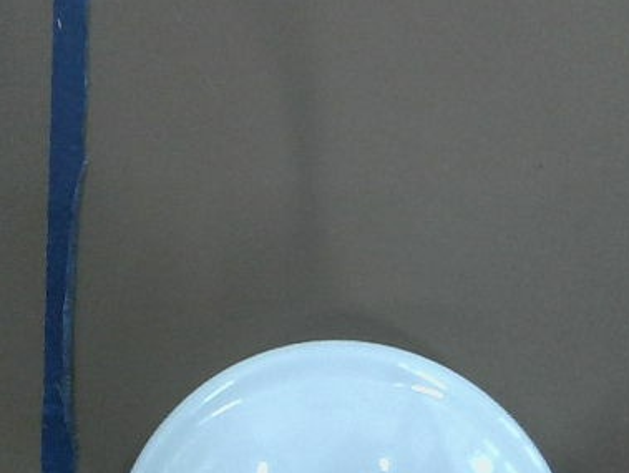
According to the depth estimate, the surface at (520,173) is 7.7 in from the camera.
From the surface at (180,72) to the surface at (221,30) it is 0.6 in.
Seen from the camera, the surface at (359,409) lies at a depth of 7.4 in.
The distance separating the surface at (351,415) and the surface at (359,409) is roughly 0.1 in.
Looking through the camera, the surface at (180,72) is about 7.7 in away.
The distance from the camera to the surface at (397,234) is 7.7 in.
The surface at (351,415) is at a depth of 7.4 in.
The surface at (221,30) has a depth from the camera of 7.7 in.
